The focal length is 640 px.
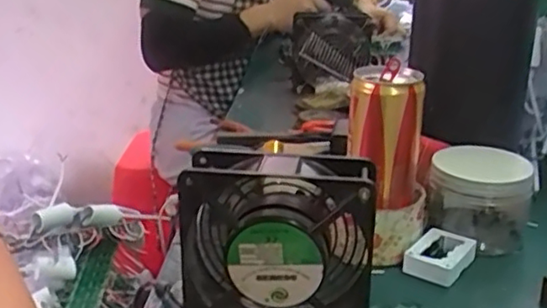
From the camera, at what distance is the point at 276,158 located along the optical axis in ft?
1.333

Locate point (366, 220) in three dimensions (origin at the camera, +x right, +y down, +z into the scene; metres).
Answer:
(0.056, 0.039, 0.379)

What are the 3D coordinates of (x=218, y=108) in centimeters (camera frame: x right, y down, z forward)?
(-11.3, -9.3, 131.9)

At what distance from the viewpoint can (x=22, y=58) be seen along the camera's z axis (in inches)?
76.28

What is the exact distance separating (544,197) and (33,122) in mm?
1640

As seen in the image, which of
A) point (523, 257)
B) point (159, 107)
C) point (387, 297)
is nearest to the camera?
point (387, 297)

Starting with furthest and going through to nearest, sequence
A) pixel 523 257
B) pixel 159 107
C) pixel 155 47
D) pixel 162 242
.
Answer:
1. pixel 159 107
2. pixel 155 47
3. pixel 162 242
4. pixel 523 257

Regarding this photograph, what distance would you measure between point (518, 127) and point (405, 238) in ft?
0.938

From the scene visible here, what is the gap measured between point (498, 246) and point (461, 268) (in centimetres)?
6.3

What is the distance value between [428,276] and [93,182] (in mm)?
1713

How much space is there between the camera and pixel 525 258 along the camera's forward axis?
51.9 centimetres

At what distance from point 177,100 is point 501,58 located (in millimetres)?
815

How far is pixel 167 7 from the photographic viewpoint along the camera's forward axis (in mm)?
1255

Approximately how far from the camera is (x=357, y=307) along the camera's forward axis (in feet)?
1.321

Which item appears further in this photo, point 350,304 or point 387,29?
point 387,29

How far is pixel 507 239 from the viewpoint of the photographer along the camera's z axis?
0.542 meters

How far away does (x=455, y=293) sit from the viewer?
0.468 m

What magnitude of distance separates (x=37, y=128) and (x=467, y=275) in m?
1.670

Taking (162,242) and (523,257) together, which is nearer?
(523,257)

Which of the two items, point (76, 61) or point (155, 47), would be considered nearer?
point (155, 47)

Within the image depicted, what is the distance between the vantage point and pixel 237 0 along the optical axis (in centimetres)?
129.7

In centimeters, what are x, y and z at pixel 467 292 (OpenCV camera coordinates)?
(14.5, 10.3, 47.3)

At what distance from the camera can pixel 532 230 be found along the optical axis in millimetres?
554
